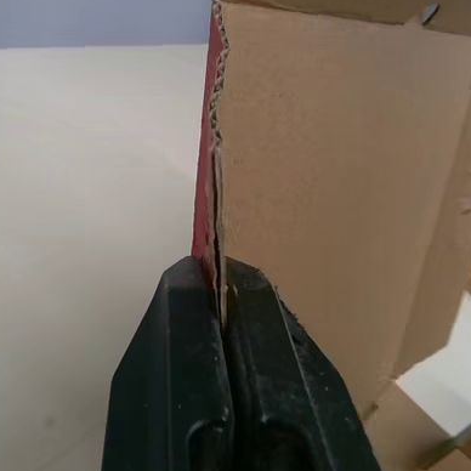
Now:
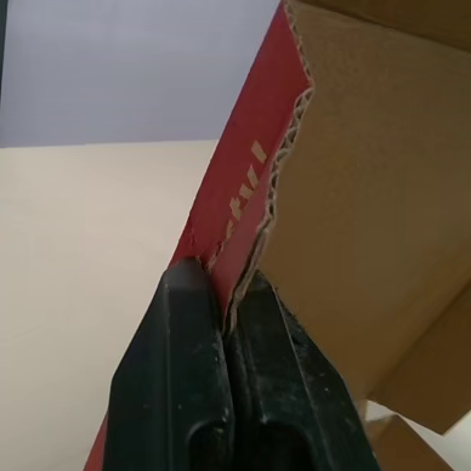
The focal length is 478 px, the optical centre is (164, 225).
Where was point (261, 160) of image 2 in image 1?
on the gripper
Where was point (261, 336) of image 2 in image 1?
on the gripper
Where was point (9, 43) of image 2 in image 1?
out of view
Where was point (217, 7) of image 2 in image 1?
out of view
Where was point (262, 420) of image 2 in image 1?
on the gripper
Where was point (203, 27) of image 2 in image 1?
out of view
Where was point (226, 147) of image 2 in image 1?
on the gripper
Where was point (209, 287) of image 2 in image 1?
on the gripper
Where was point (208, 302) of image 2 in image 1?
on the gripper
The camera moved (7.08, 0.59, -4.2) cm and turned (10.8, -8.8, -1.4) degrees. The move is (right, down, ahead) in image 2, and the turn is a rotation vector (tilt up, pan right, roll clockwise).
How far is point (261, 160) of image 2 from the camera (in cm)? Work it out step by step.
Match in image 1: it moves with the camera, so can't triangulate
Depth ~ 7.0 cm
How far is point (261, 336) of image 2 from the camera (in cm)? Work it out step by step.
Match in image 1: it moves with the camera, so can't triangulate
Depth ~ 6.6 cm
